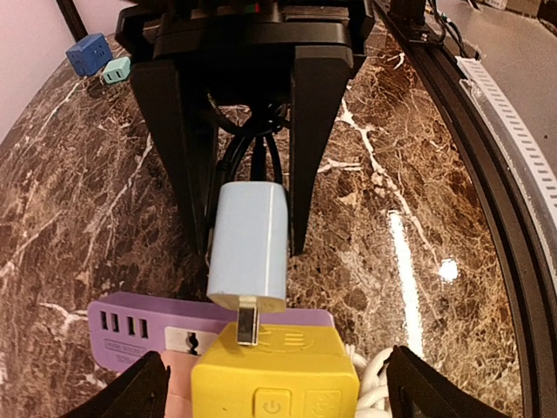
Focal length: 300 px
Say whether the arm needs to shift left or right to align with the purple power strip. left
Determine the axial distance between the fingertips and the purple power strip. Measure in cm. about 5.5 centimetres
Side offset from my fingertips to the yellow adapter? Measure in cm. 0.7 centimetres right
